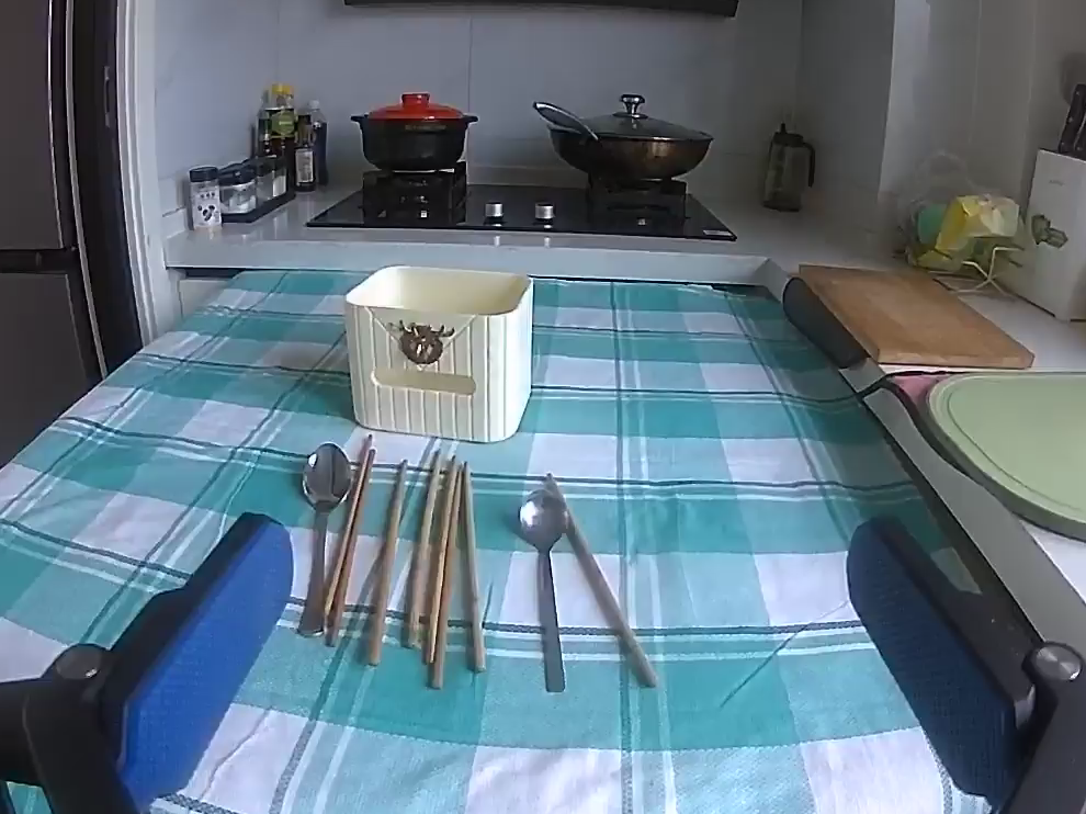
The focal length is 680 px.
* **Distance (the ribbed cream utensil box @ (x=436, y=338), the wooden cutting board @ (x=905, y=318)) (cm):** 54.5
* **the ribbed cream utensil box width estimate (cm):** 16.5
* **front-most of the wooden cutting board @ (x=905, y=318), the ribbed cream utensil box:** ribbed cream utensil box
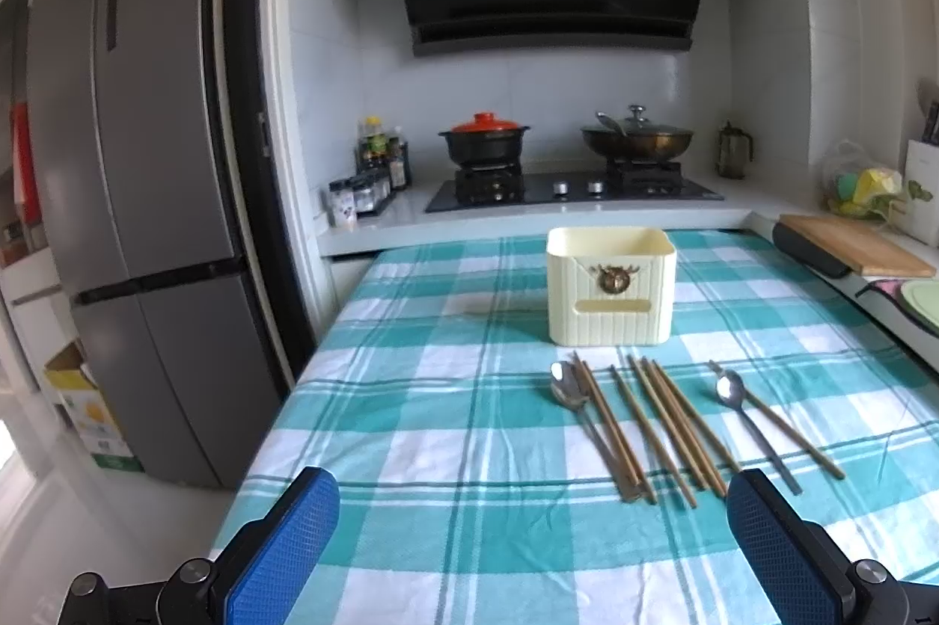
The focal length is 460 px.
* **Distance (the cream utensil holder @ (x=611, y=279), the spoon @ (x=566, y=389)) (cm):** 15.0
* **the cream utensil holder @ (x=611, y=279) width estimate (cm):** 15.7
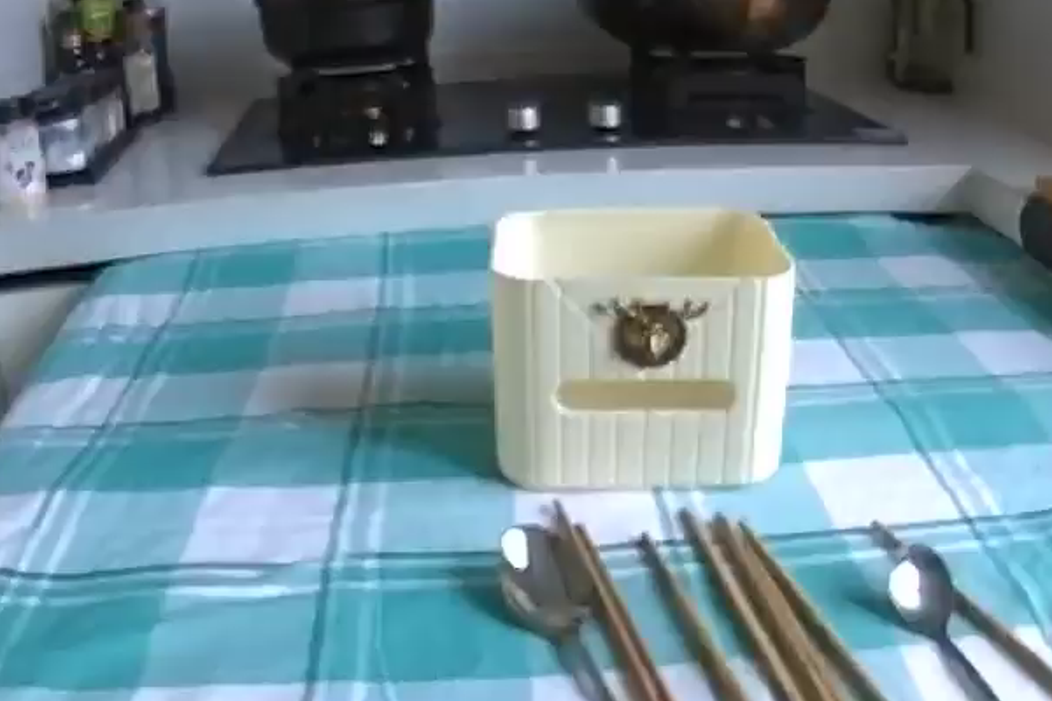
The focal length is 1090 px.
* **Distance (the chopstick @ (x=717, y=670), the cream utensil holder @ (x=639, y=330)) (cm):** 18.5
